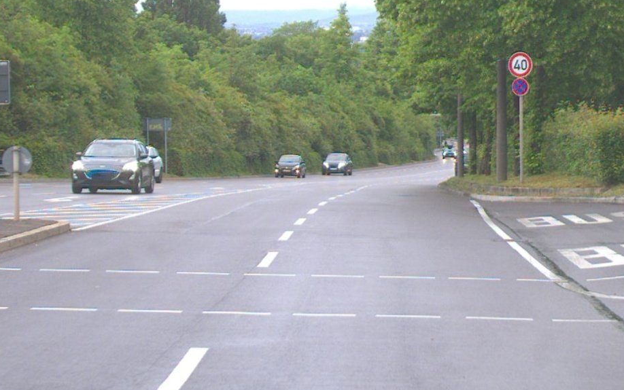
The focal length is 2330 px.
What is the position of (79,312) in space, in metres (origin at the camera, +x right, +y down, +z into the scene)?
(-1.86, 0.93, 18.71)

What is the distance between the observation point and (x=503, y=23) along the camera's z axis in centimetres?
5760

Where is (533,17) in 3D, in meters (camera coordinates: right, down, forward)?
(5.39, -4.29, 56.42)

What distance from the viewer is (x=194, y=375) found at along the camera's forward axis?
14.1 m

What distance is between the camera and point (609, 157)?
162ft

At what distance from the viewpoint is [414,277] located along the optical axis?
2388 centimetres

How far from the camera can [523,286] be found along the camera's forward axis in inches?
887

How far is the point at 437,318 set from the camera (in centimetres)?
1874

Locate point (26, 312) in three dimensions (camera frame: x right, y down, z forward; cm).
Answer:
(-228, 94, 1871)

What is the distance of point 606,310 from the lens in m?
19.8

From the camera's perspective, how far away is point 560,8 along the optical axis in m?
57.1

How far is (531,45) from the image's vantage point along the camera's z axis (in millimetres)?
57725

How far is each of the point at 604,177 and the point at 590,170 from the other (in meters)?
4.14
